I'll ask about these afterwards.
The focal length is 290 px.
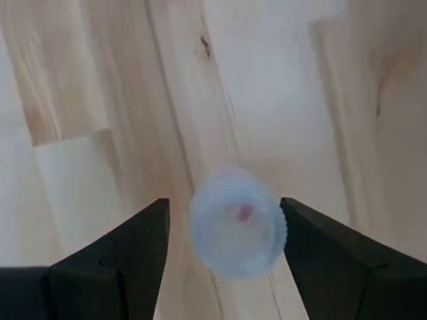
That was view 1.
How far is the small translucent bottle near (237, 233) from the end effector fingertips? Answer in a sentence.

The distance from the fingertips to the small translucent bottle near (237, 233) is 0.020 m.

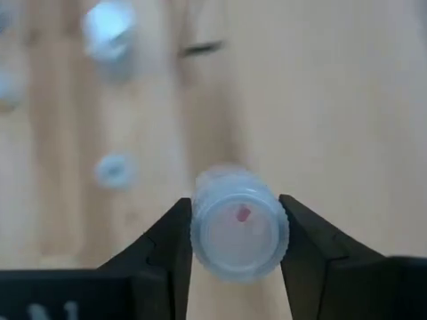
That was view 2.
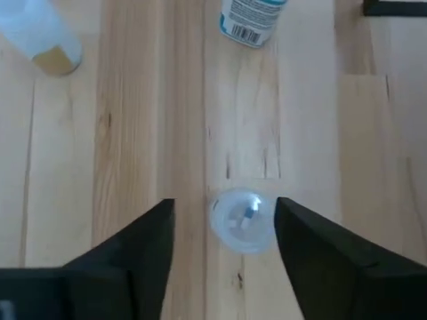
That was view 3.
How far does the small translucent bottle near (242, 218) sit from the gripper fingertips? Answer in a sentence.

The separation between the fingertips and the small translucent bottle near (242, 218) measures 0.096 m.

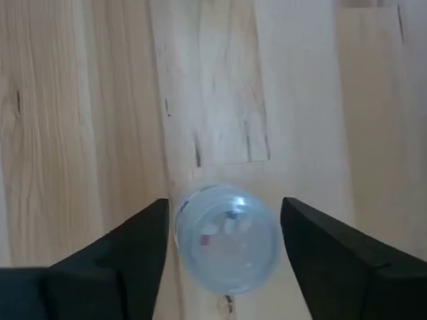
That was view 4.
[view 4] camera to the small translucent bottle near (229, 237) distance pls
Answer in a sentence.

Relative to the camera, the small translucent bottle near (229, 237) sits at a depth of 0.086 m.

